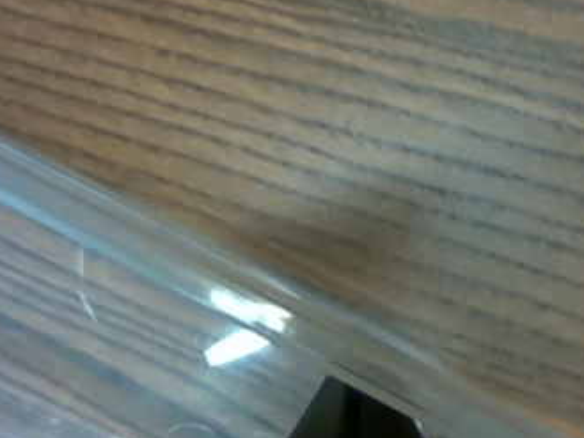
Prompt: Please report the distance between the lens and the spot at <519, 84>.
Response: Around 169 millimeters

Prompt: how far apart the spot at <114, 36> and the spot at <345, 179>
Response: Around 87 millimeters

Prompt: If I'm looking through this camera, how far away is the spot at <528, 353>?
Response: Around 165 millimeters

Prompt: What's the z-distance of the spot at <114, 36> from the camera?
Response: Around 187 millimeters

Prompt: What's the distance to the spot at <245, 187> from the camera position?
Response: Around 179 millimeters

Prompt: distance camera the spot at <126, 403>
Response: Around 181 millimeters

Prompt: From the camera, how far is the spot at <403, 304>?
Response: Around 171 millimeters

